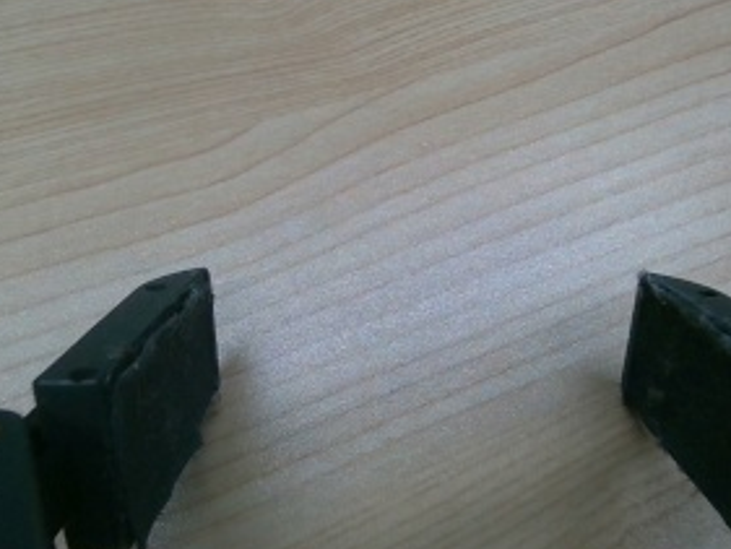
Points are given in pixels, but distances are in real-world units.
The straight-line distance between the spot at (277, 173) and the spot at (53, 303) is 5.5 cm.
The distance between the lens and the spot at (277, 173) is 13.2 cm.
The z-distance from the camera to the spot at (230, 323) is 11.5 cm.
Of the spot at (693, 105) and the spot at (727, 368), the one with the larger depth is the spot at (693, 105).
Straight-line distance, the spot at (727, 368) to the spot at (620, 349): 4.6 cm.
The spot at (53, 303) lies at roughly 11.5 cm from the camera.
